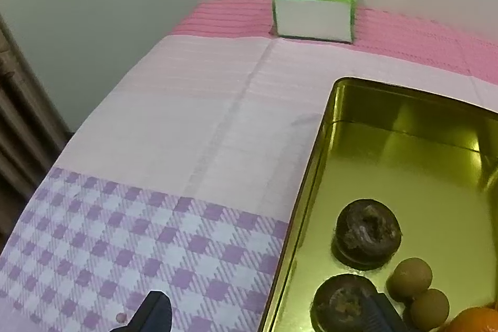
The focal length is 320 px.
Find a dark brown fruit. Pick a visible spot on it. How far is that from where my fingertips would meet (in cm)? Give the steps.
Where the fingertips would meet: at (264, 294), depth ≈ 13.1 cm
Dark brown fruit: at (367, 232), depth ≈ 18.4 cm
Forward = object depth - fingertip depth = 18.4 - 13.1 = 5.3 cm
Right of the fingertips ≈ 6.1 cm
Down from the fingertips ≈ -2.1 cm
Total distance = √(forward² + right² + down²) = √(5.3² + 6.1² + (-2.1)²) = 8.3 cm
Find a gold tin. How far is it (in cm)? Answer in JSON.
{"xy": [461, 176], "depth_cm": 22.6}
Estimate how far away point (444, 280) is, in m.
0.185
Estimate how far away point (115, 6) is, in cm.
50.3
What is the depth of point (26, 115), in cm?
77.8
